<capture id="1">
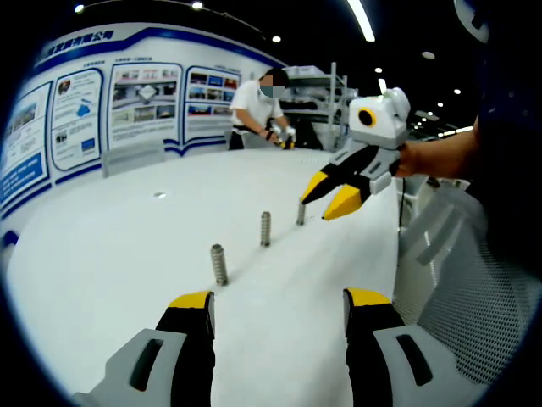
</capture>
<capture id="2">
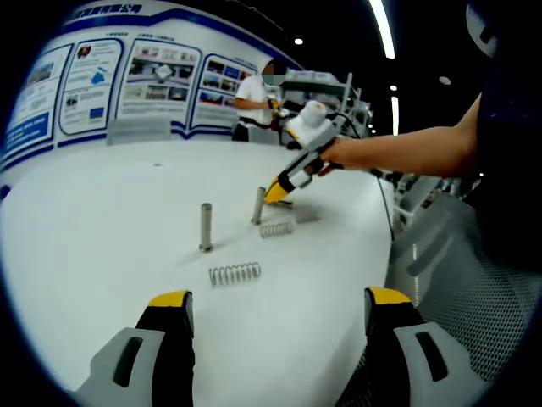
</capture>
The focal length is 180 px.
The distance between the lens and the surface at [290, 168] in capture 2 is 0.34m.
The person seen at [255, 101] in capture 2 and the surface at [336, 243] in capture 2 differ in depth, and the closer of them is the surface at [336, 243] in capture 2.
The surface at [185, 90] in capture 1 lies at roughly 1.74m from the camera.
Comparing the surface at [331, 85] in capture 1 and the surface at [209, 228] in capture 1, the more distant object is the surface at [331, 85] in capture 1.
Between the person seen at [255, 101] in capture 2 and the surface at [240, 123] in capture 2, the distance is 0.25m.
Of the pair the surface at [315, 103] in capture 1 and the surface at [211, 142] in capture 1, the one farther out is the surface at [211, 142] in capture 1.
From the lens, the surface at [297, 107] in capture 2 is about 2.25m away.
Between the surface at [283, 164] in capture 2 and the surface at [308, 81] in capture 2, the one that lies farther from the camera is the surface at [308, 81] in capture 2.
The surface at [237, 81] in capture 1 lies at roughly 2.30m from the camera.
